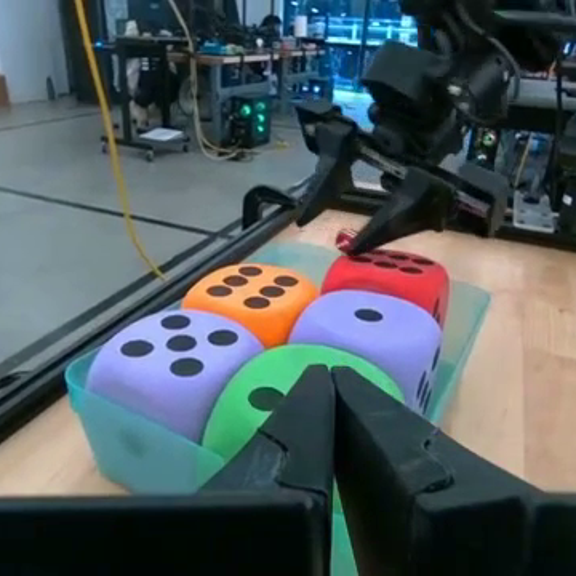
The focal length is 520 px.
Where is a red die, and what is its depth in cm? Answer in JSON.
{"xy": [392, 272], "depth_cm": 33.9}
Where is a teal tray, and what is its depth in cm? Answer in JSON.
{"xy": [151, 461], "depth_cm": 25.7}
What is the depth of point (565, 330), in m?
0.476
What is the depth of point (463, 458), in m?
0.066
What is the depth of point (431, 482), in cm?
6.0
